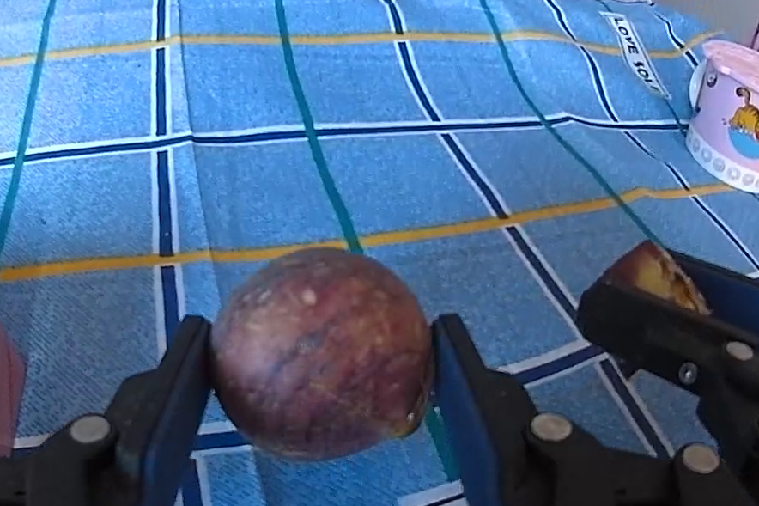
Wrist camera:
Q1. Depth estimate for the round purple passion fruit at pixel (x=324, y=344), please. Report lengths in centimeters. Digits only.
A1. 9.6

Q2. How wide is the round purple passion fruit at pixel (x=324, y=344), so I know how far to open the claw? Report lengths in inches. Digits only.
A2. 1.8

